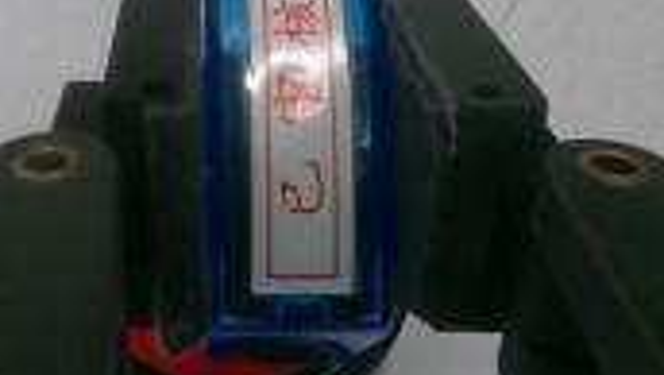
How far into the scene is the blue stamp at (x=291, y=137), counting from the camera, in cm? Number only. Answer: 9.1
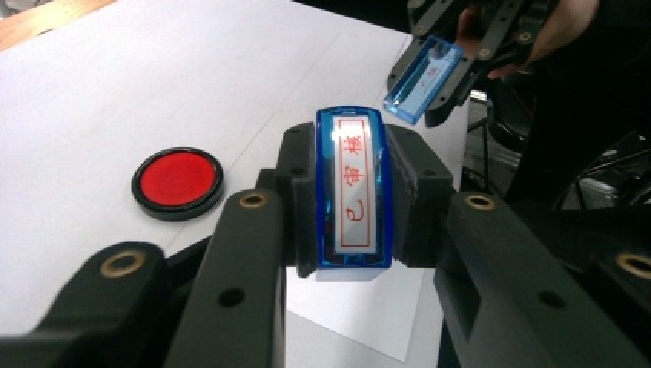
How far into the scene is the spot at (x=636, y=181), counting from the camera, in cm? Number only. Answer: 82.0
